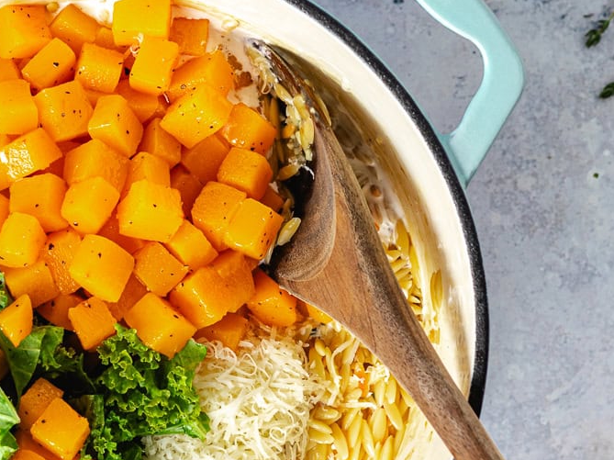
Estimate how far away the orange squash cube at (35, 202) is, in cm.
70.0
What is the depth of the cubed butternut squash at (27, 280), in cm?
70.8
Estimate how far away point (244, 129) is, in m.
0.717
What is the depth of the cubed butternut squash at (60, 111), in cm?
70.5
